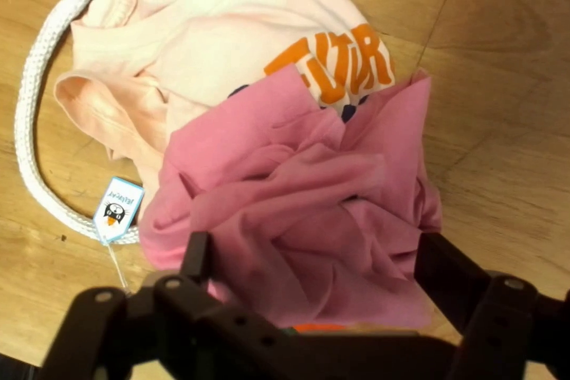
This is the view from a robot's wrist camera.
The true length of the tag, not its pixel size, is five centimetres.
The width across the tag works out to three centimetres.
